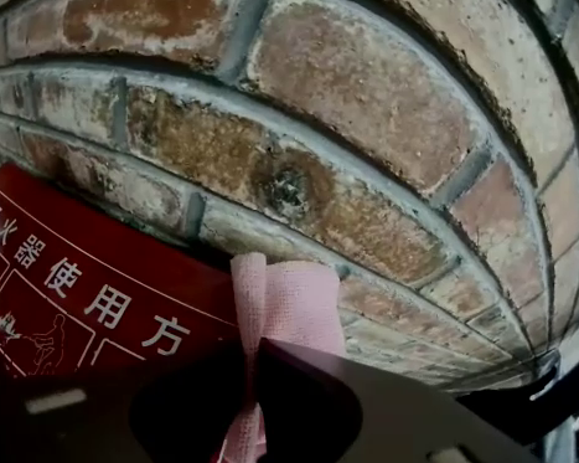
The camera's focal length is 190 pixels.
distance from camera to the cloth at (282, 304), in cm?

11.3 cm

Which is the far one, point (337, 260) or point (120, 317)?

point (337, 260)

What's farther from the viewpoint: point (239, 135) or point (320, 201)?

point (320, 201)

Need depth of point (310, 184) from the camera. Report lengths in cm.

10.1 cm

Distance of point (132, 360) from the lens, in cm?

6.2 cm

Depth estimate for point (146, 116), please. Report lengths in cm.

7.8 cm

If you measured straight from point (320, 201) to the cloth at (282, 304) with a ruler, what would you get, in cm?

6.7 cm

